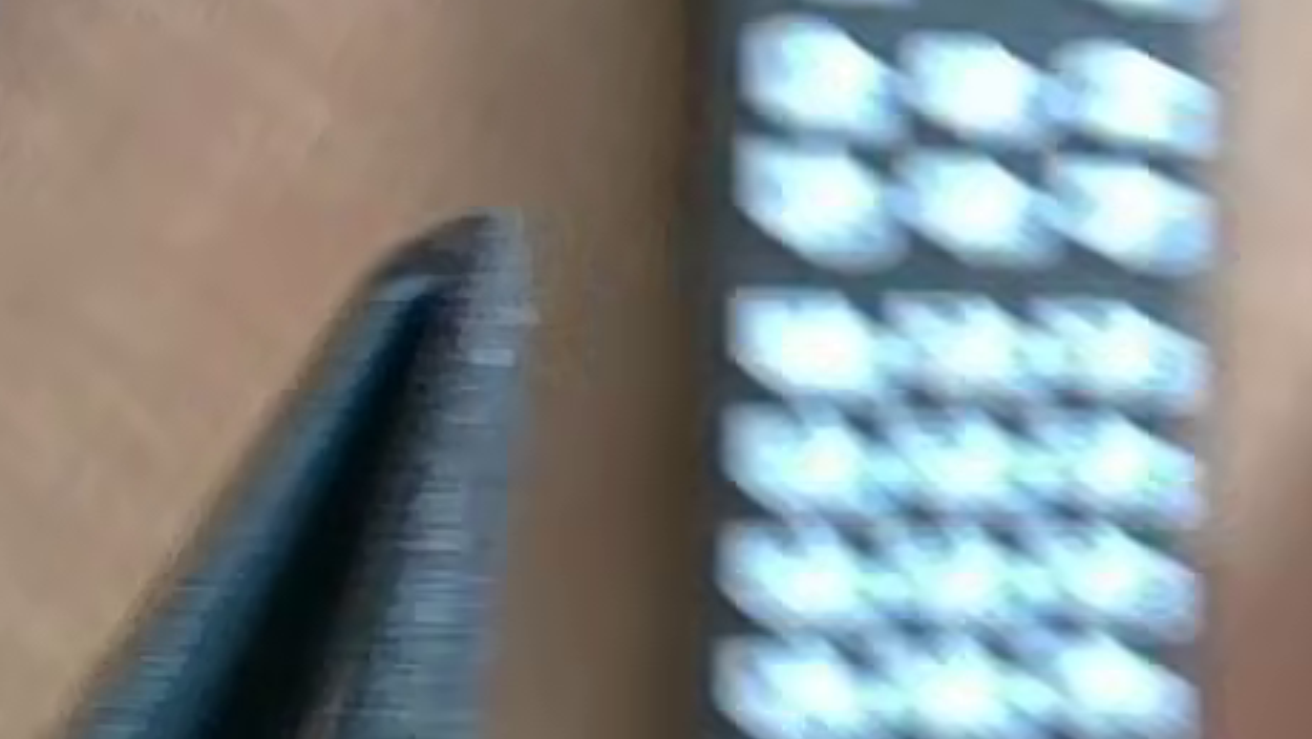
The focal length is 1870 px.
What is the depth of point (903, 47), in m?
0.178
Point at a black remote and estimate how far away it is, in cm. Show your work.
Location: (966, 147)
Endpoints: (707, 128), (1213, 144)
Span in pixels = sqrt((1213 - 707)**2 + (144 - 128)**2) = 506 px
Physical span ~ 5.2 cm
Distance from the camera = focal length * physical span / span in pixels = 1870 * 5.2 / 506 = 19.2 cm
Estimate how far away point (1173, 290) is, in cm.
18.8
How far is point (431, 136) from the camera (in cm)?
19.4
